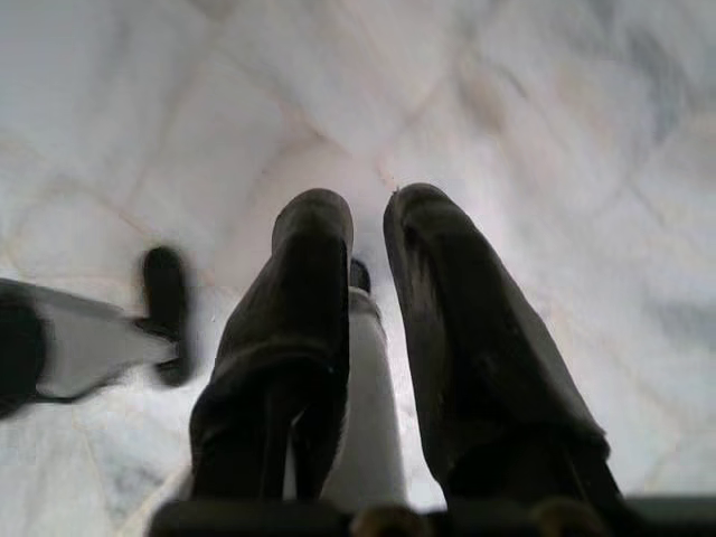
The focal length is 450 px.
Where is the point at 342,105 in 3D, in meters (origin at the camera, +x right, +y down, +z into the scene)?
(-0.019, -0.206, 0.585)

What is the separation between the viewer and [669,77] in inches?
22.75

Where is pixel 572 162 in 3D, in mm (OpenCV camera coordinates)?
(285, -132, 590)

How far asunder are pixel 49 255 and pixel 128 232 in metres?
0.114

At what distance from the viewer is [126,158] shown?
59.1 centimetres

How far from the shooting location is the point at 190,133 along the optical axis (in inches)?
23.12

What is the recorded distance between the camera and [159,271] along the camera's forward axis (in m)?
0.604

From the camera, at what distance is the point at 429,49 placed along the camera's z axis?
0.578 meters

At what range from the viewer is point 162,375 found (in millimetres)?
618

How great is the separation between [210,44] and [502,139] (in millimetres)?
401

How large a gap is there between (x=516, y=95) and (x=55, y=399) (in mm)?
596

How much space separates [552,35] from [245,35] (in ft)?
1.304

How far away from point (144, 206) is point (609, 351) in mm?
667

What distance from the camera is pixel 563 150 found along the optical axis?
588 millimetres

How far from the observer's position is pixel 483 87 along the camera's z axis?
0.581 metres

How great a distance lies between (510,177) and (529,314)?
0.546m

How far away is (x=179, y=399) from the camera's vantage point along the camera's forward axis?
2.035ft

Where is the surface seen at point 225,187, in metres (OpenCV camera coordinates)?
(-0.177, -0.100, 0.595)
